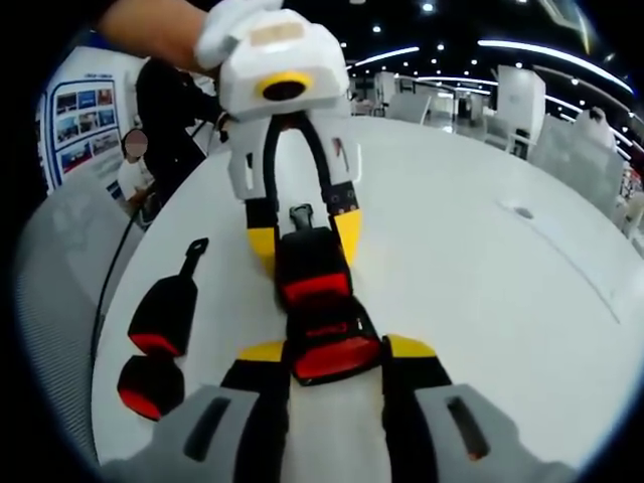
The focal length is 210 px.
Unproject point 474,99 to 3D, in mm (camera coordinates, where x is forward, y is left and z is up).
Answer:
(3544, -3794, 3845)

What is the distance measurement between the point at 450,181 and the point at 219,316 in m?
0.39

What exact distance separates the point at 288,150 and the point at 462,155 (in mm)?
513

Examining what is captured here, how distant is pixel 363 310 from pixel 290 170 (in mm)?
364

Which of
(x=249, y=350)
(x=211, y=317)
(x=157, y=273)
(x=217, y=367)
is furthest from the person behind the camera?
(x=157, y=273)

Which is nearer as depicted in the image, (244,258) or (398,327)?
(398,327)

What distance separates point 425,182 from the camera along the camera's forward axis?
12.68 inches

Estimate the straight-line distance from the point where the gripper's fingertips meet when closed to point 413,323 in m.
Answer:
0.06

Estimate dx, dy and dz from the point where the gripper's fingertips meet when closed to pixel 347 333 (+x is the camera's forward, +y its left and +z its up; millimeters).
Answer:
(-21, -6, 16)

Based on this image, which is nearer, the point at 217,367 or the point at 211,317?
the point at 217,367

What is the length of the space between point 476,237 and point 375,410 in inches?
8.03

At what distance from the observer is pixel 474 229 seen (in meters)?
0.21

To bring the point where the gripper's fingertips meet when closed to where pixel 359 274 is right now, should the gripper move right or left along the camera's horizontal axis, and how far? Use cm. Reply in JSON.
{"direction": "right", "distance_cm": 2.2}

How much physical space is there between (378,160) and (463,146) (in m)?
0.44

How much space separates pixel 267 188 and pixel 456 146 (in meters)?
0.71

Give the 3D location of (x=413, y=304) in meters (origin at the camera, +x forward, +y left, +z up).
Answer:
(0.146, -0.063, -0.044)

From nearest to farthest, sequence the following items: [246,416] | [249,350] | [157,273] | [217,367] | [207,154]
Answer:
[246,416], [249,350], [217,367], [157,273], [207,154]

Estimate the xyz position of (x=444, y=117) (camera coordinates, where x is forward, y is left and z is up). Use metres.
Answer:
(4.219, -3.017, 3.384)

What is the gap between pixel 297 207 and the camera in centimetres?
26.3

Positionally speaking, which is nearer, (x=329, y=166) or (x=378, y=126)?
(x=329, y=166)

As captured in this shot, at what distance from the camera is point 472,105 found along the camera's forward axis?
12.030 feet

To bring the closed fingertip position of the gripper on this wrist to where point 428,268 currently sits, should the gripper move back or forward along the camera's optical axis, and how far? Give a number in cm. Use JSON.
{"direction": "forward", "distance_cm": 4.8}

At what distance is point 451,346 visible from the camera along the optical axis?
0.11 m

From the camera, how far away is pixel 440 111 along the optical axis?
166.13 inches

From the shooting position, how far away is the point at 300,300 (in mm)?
133

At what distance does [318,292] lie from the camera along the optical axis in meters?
0.14

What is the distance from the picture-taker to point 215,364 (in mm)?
116
